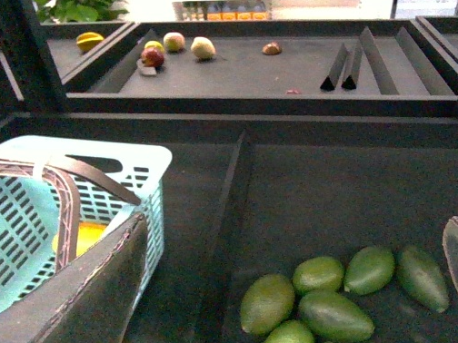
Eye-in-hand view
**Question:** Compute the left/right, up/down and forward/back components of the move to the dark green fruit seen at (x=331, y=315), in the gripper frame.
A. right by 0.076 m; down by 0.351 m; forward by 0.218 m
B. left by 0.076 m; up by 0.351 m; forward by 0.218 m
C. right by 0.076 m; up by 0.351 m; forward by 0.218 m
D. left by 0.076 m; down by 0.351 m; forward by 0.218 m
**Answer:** A.

